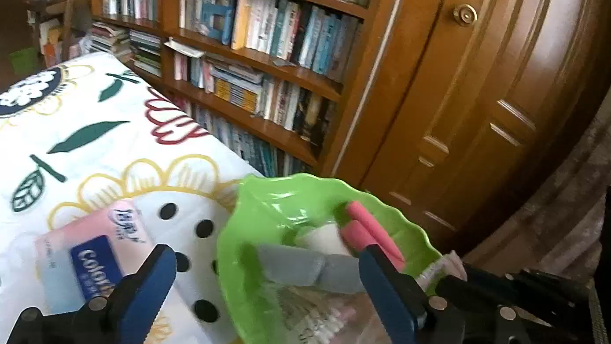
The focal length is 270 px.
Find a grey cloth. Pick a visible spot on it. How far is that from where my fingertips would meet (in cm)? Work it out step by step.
Where the fingertips would meet: pixel (269, 244), depth ≈ 13.1 cm
Grey cloth: pixel (285, 265), depth ≈ 17.3 cm
Forward = object depth − fingertip depth = 17.3 − 13.1 = 4.2 cm
Right of the fingertips ≈ 1.1 cm
Down from the fingertips ≈ 2.6 cm
Distance = √(forward² + right² + down²) = √(4.2² + 1.1² + 2.6²) = 5.1 cm
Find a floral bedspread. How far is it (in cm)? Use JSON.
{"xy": [80, 136], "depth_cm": 27.4}
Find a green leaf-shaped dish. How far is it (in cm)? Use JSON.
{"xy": [273, 208], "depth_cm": 22.2}
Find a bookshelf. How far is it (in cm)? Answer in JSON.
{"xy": [376, 16], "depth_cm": 53.1}
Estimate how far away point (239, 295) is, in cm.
16.2
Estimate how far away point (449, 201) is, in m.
0.900
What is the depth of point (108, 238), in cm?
15.3
